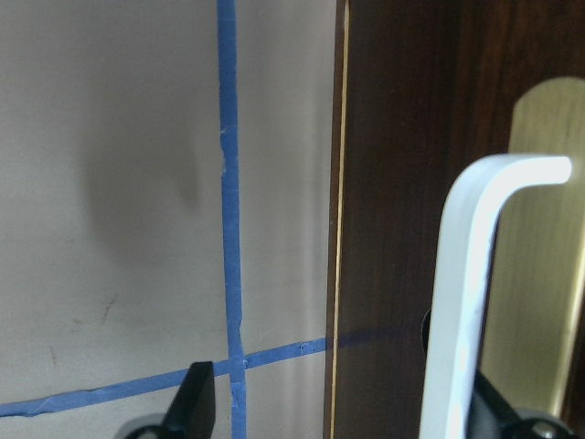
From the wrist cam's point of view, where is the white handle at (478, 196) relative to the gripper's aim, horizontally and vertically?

right 1.4 in; up 2.7 in

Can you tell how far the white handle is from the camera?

~4.4 in

